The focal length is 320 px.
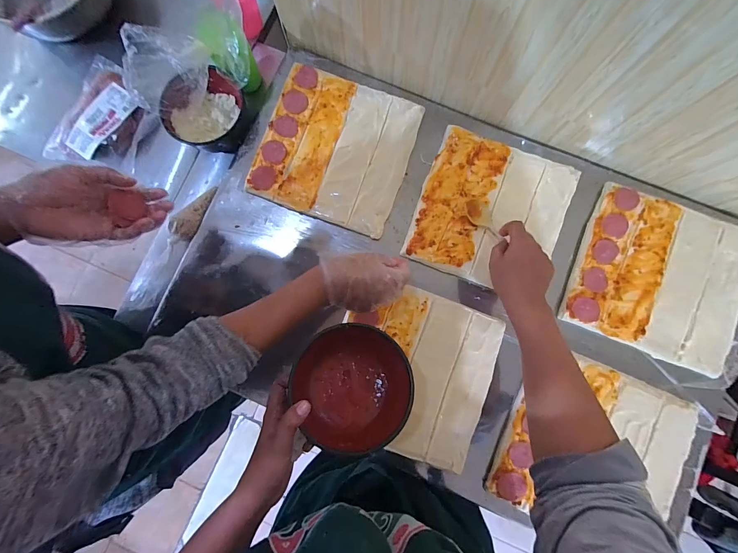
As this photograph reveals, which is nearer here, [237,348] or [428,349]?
[237,348]

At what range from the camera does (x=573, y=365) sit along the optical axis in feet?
1.24

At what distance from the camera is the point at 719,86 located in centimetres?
37.2

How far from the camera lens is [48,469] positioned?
0.675ft

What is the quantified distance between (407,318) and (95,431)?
1.306 ft

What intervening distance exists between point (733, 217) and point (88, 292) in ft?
7.00

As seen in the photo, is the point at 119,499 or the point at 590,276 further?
the point at 590,276

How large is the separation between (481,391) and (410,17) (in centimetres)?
56.3

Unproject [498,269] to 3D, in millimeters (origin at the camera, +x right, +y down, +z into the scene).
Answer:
(182, -10, 453)

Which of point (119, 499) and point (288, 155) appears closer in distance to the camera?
point (119, 499)

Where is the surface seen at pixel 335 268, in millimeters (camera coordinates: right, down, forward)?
(-43, -11, 419)

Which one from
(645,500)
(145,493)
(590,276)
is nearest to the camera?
(645,500)

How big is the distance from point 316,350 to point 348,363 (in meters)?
0.05

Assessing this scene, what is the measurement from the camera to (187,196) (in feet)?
1.96

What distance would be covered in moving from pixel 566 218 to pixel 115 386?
64.7 cm

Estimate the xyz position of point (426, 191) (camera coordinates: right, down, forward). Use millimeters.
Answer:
(100, -147, 558)

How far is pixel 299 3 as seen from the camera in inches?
20.03

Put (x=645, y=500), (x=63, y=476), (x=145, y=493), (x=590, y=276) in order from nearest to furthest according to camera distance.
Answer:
(x=63, y=476) → (x=645, y=500) → (x=145, y=493) → (x=590, y=276)

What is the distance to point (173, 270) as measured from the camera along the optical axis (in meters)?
0.57

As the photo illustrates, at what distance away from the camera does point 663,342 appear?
1.687 ft

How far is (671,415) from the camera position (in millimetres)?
495

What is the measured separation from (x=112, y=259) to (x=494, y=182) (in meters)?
1.62

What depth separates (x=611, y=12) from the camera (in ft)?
1.14
